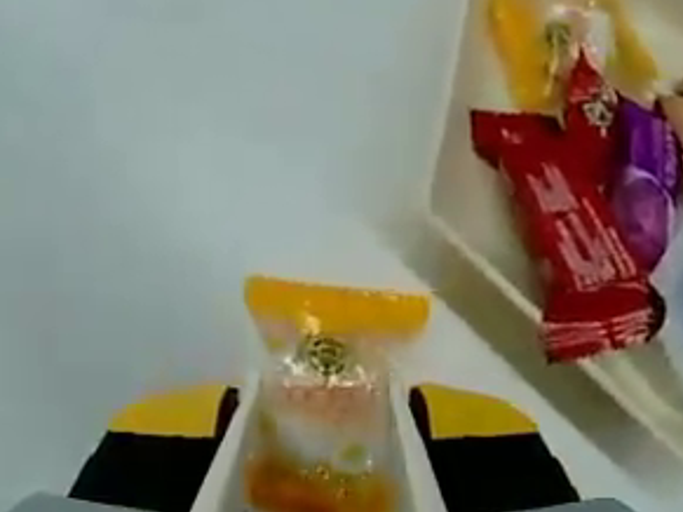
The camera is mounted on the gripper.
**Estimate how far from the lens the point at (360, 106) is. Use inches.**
The depth is 7.1 inches.

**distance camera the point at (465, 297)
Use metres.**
I'd say 0.157 metres.

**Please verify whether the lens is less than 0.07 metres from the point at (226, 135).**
no

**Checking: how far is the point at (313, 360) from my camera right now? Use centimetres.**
Maybe 12.8 centimetres.

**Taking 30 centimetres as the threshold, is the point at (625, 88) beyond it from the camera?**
no

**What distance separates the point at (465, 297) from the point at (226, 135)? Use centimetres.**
Estimated: 10.2 centimetres.

